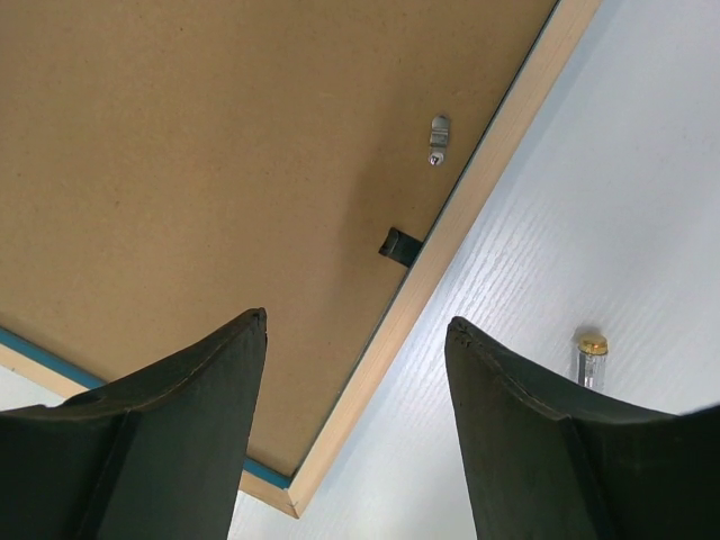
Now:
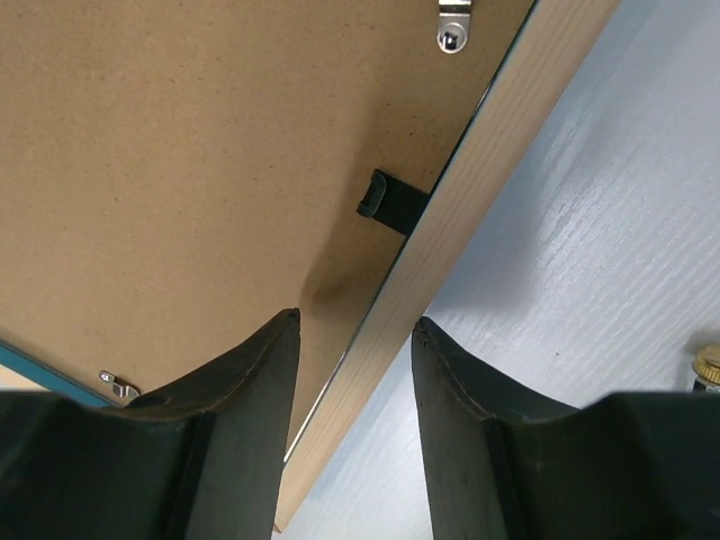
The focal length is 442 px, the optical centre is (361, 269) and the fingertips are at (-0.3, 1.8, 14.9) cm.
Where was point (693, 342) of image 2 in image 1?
[577, 333]
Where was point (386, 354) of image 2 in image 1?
[394, 347]
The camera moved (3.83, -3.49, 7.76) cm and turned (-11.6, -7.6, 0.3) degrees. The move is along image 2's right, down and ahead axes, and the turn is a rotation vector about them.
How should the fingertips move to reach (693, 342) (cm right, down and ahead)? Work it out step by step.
Same point in image 1: (577, 333)
Lens distortion: small
Without the rotation = (577, 333) rotated by (11.6, 7.6, -0.3) degrees = (653, 243)
Parallax in y = 243 - 342 = -99 px
Pixels from centre = 243 - 269 = -26 px
Depth = (focal length · move down - pixels from centre · move ahead) / parallax = (442 · (-3.49) - (-26) · 7.76) / (-99) = (-1542.58 - (-201.76)) / (-99) = -1340.82 / (-99) = 13.5 cm
Right of the camera ≈ 10.3 cm
Down from the camera ≈ 2.3 cm
Offset = (right, down, depth) - fingertips = (10.3, 2.3, 13.5) - (-0.3, 1.8, 14.9) = (10.6, 0.5, -1.4) cm
Between the fingers? no
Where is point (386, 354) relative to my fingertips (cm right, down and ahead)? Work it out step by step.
Same point in image 1: (394, 347)
Lens distortion: small
Without the rotation = (394, 347) rotated by (11.6, 7.6, -0.3) degrees = (453, 257)
Parallax in y = 257 - 354 = -97 px
Pixels from centre = 257 - 269 = -12 px
Depth = (focal length · move down - pixels from centre · move ahead) / parallax = (442 · (-3.49) - (-12) · 7.76) / (-97) = (-1542.58 - (-93.12)) / (-97) = -1449.46 / (-97) = 14.9 cm
Right of the camera = (x - centre x) · depth / focal length = (386 - 361) · 14.9 / 442 = 0.8 cm
Down from the camera = (y - centre y) · depth / focal length = (354 - 269) · 14.9 / 442 = 2.9 cm
Offset = (right, down, depth) - fingertips = (0.8, 2.9, 14.9) - (-0.3, 1.8, 14.9) = (1.1, 1.1, 0.0) cm
Between the fingers? yes
